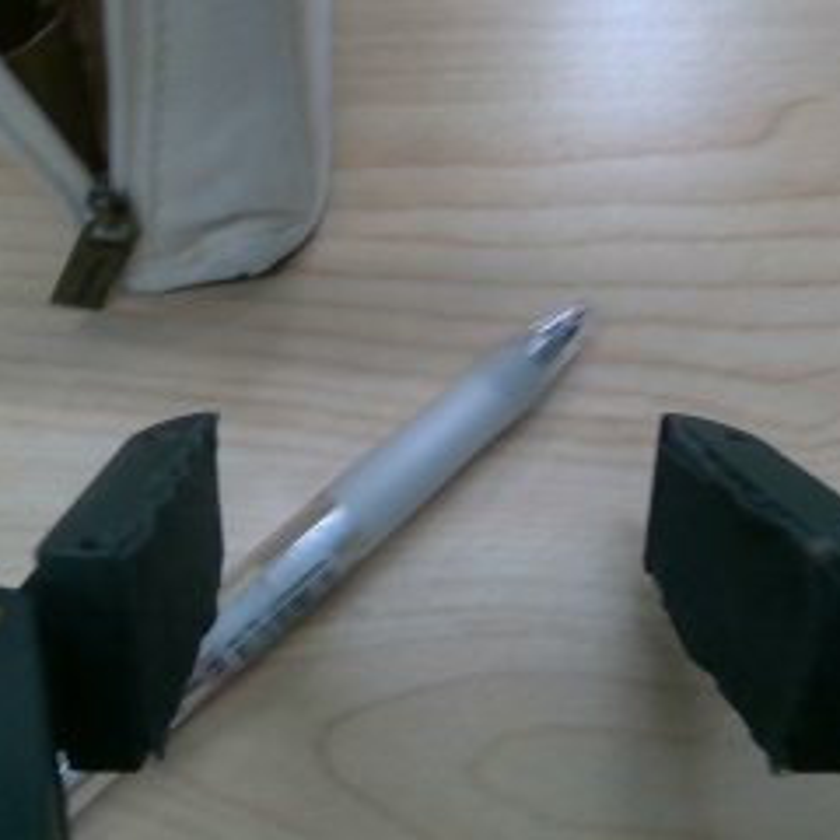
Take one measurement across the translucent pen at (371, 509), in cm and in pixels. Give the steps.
Real span ≈ 1.1 cm
Endpoints: (341, 475), (390, 530)
Span in pixels = √((390 − 341)² + (530 − 475)²) = 74 px
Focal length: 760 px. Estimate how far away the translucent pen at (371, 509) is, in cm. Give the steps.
Distance from the camera = focal length × real span ÷ span in pixels = 760 × 1.1 ÷ 74 = 11.3 cm
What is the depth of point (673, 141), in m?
0.150
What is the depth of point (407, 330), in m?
0.137
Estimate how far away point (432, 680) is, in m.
0.108
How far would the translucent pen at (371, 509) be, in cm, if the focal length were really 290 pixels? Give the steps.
Distance from the camera = focal length × real span ÷ span in pixels = 290 × 1.1 ÷ 74 = 4.3 cm
